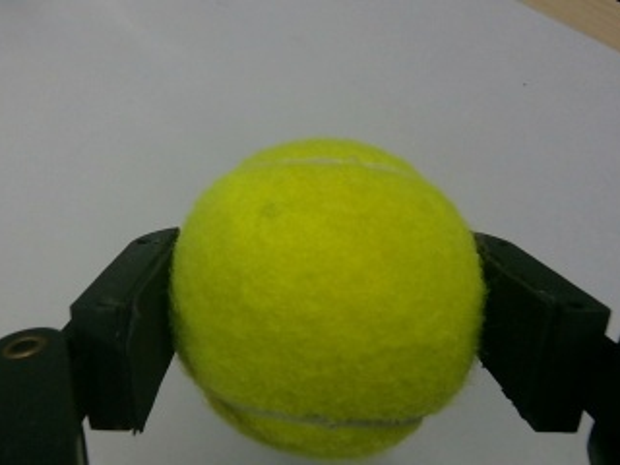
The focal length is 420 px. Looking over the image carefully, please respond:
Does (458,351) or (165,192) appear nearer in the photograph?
(458,351)

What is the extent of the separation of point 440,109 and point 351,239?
0.202m

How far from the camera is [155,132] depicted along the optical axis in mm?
219

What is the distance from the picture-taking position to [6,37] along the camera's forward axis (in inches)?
9.35

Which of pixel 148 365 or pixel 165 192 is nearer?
pixel 148 365

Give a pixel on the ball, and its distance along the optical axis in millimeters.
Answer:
(328, 295), 69 millimeters

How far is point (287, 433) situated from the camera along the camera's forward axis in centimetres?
7.4

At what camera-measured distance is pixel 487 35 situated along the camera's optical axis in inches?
10.98

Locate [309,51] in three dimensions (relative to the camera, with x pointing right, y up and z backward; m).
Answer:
(-0.001, 0.111, -0.257)

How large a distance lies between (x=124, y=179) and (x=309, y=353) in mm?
171

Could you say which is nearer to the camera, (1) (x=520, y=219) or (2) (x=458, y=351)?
(2) (x=458, y=351)

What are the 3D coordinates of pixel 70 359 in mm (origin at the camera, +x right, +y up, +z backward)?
(-38, -20, -65)

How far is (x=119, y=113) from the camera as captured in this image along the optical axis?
8.75 inches

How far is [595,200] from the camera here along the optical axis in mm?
230

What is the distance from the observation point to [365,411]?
7.1 cm

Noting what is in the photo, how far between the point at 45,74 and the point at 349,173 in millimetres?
232

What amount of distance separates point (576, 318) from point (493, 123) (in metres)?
0.202

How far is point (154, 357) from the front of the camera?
0.245 feet
